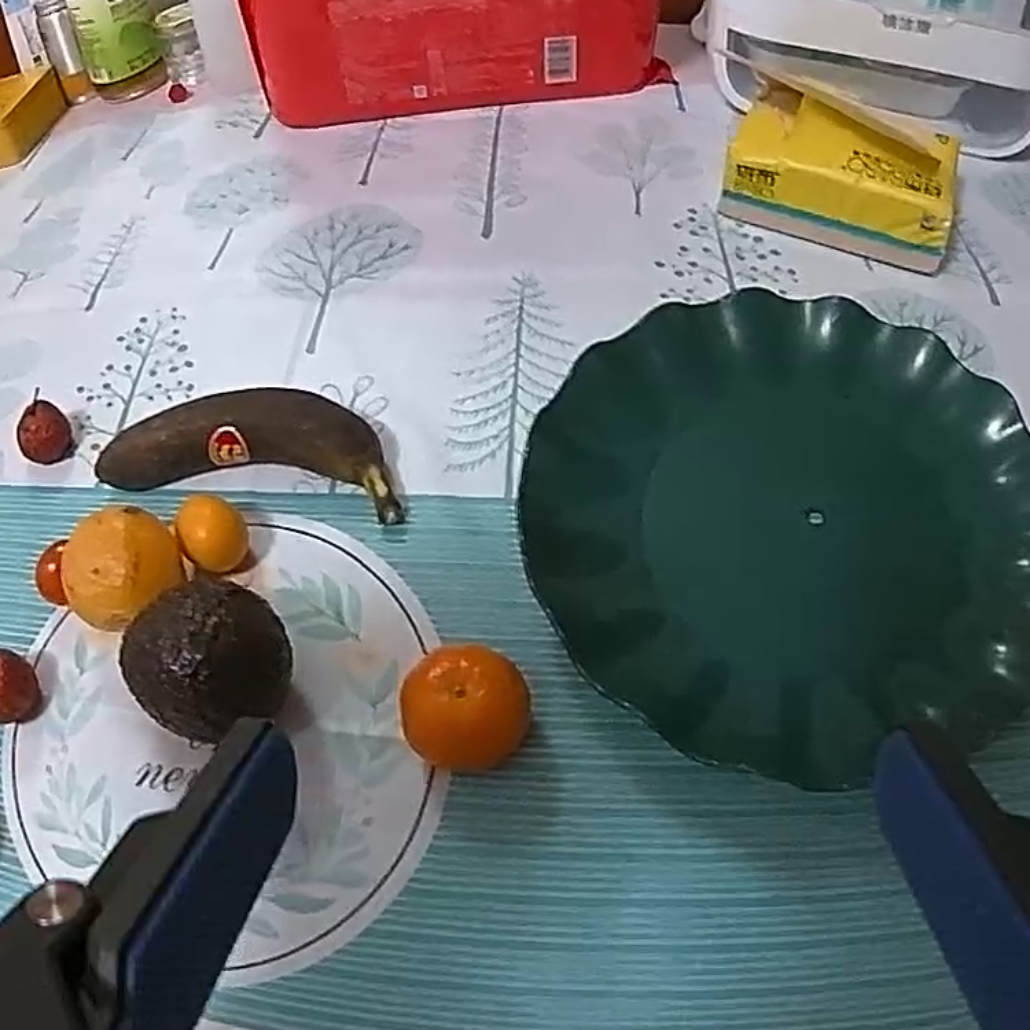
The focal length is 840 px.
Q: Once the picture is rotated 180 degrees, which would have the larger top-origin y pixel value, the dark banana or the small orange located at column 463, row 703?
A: The dark banana.
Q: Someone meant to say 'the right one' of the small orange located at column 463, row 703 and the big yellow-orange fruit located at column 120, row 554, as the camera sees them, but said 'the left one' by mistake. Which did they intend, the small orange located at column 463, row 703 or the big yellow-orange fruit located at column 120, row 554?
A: The small orange.
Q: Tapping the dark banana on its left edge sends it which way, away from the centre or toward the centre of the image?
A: Toward the centre.
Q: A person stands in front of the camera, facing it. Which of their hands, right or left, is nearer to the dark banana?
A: Right.
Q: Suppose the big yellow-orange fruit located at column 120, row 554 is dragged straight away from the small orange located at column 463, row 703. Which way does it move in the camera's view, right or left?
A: Left.
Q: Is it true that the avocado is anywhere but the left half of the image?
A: No.
